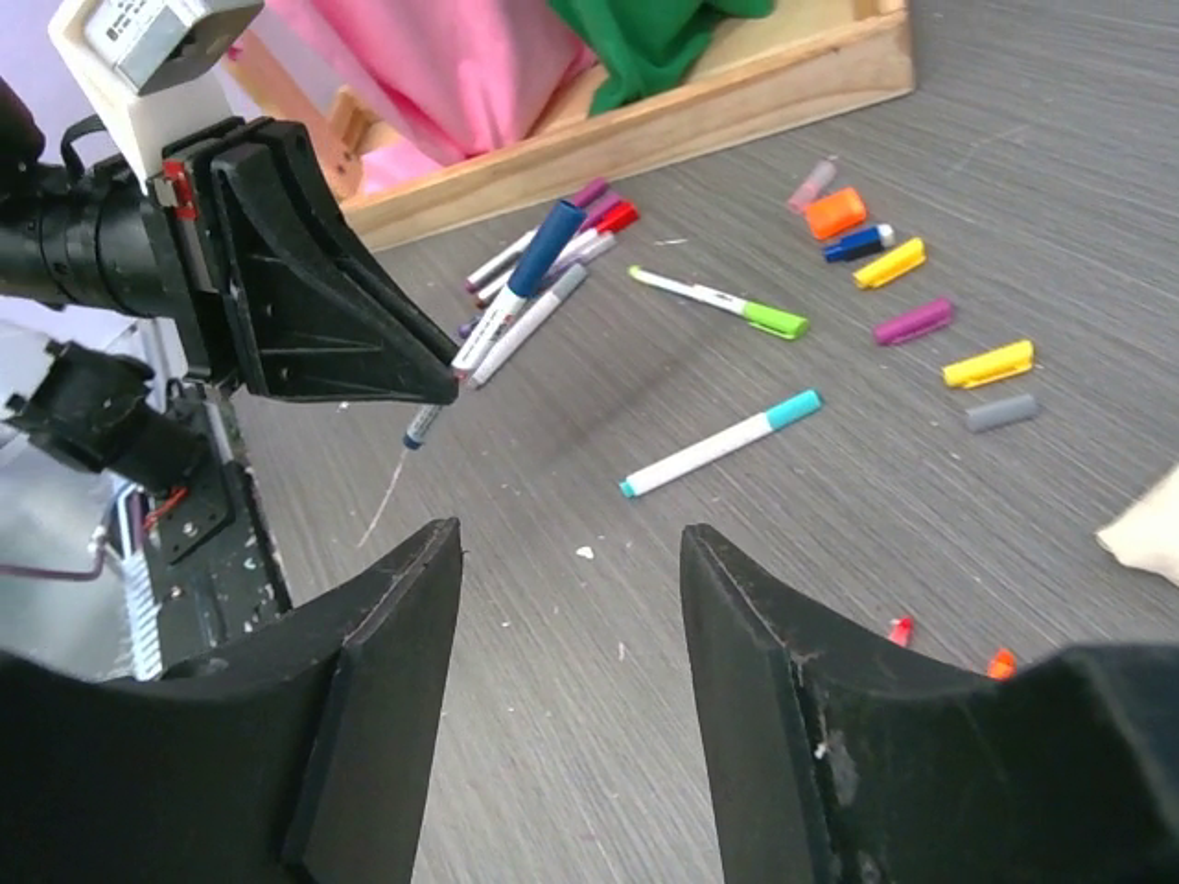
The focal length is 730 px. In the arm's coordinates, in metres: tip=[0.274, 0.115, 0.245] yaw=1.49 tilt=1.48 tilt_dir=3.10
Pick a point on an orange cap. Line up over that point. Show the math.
Orange cap: pixel (837, 212)
Spot straight below the gripper: (773, 756)
Gap right in the image: about 0.091 m
Gap up in the image: about 0.310 m
Image right, in the arm's axes = (cos(yaw), sin(yaw)) = (cos(1.49), sin(1.49)) = (0.081, 0.997)
Image up, in the arm's axes = (-sin(yaw), cos(yaw)) = (-0.997, 0.081)
Move = gap right * image right + gap up * image up = 0.091 * (0.081, 0.997) + 0.310 * (-0.997, 0.081) = (-0.302, 0.116) m
Target = tip + move = (0.274, 0.115) + (-0.302, 0.116) = (-0.028, 0.231) m
Distance to move = sqrt((-0.302)^2 + 0.116^2) = 0.324 m
Lined up before moving (within 0.02 m)? 0.324 >= 0.02, so no
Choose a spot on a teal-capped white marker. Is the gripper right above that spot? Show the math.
Teal-capped white marker: pixel (776, 418)
Spot straight below the gripper: (773, 756)
Gap right in the image: about 0.030 m
Gap up in the image: about 0.174 m
Image right, in the arm's axes = (cos(yaw), sin(yaw)) = (cos(1.49), sin(1.49)) = (0.081, 0.997)
Image up, in the arm's axes = (-sin(yaw), cos(yaw)) = (-0.997, 0.081)
Move = gap right * image right + gap up * image up = 0.030 * (0.081, 0.997) + 0.174 * (-0.997, 0.081) = (-0.171, 0.044) m
Target = tip + move = (0.274, 0.115) + (-0.171, 0.044) = (0.103, 0.159) m
Distance to move = sqrt((-0.171)^2 + 0.044^2) = 0.177 m
Lined up (within 0.02 m)? 0.177 >= 0.02, so no
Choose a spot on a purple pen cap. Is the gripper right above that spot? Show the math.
Purple pen cap: pixel (931, 317)
Spot straight below the gripper: (773, 756)
Gap right in the image: about 0.122 m
Gap up in the image: about 0.213 m
Image right, in the arm's axes = (cos(yaw), sin(yaw)) = (cos(1.49), sin(1.49)) = (0.081, 0.997)
Image up, in the arm's axes = (-sin(yaw), cos(yaw)) = (-0.997, 0.081)
Move = gap right * image right + gap up * image up = 0.122 * (0.081, 0.997) + 0.213 * (-0.997, 0.081) = (-0.202, 0.139) m
Target = tip + move = (0.274, 0.115) + (-0.202, 0.139) = (0.072, 0.254) m
Distance to move = sqrt((-0.202)^2 + 0.139^2) = 0.245 m
Lined up (within 0.02 m)? 0.245 >= 0.02, so no
